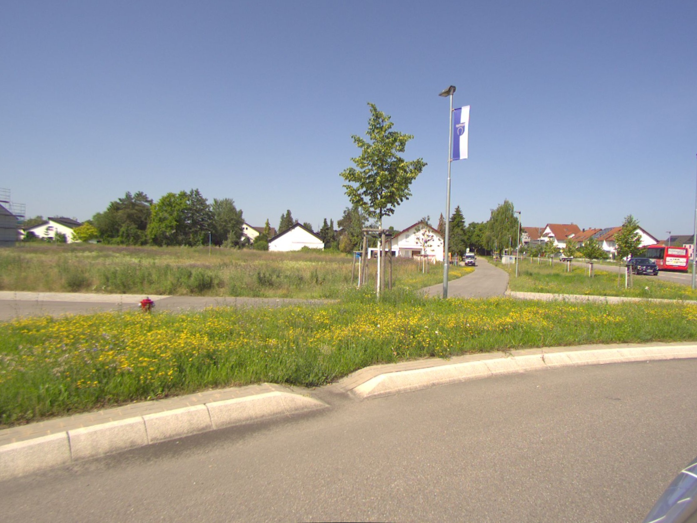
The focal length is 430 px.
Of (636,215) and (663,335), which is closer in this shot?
(663,335)

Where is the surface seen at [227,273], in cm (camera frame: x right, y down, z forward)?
(-610, 56, 2187)

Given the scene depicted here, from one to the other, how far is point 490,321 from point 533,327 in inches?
26.2

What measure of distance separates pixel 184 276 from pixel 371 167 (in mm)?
14027

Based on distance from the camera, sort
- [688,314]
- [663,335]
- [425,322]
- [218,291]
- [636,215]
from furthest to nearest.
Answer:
[636,215] > [218,291] > [688,314] > [663,335] > [425,322]

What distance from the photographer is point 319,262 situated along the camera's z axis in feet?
182

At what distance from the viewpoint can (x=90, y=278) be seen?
18.5 m

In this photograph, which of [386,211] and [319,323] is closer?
[319,323]

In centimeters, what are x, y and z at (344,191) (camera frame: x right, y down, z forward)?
(-8, -152, 972)

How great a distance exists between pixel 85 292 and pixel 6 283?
3745mm

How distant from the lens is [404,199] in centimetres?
974

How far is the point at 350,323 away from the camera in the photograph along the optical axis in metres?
7.48

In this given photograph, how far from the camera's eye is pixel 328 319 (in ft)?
24.0

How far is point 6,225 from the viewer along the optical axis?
231 feet

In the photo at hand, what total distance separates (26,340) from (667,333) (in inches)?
373

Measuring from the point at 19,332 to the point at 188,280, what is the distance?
40.3 feet

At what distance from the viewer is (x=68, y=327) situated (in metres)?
5.37

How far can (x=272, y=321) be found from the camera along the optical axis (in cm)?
661

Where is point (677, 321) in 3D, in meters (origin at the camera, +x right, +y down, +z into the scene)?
(5.88, 1.03, 7.74)

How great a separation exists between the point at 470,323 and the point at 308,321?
8.73ft

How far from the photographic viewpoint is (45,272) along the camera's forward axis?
20565 millimetres

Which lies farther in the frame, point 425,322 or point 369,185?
point 369,185

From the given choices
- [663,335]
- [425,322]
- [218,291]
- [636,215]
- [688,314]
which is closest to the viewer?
[425,322]
